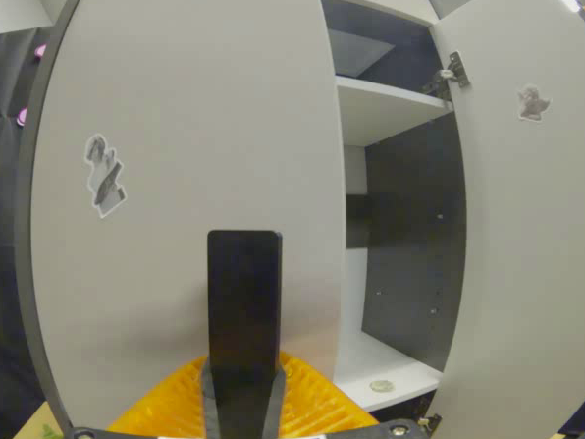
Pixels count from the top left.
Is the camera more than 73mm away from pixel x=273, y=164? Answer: Yep.
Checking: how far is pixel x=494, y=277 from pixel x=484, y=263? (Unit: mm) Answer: They're about 27mm apart.
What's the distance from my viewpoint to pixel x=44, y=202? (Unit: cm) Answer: Approximately 20.1cm.
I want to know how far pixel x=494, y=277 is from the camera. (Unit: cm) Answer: The camera is 34.2cm from pixel x=494, y=277.
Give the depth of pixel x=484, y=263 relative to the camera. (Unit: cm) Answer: It's roughly 36.1cm from the lens.
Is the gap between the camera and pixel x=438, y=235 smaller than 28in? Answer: Yep.
